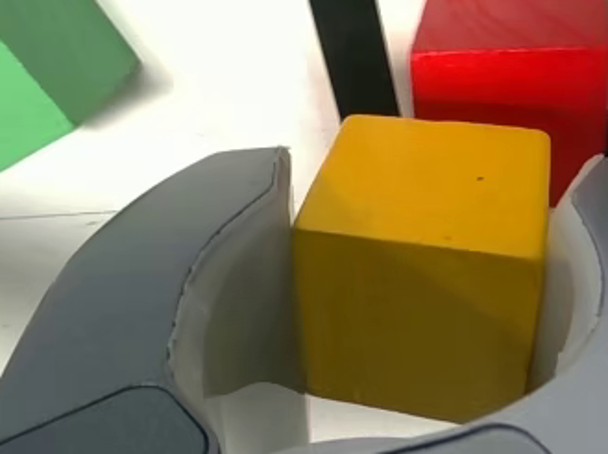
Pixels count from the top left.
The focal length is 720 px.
In this image, is the yellow cube at column 422, row 222 narrower than 2.8 inches? Reply YES or NO. -> YES
For this photo, is the yellow cube at column 422, row 222 or the red cube at column 510, row 50 closer to the camera? -> The yellow cube, I think.
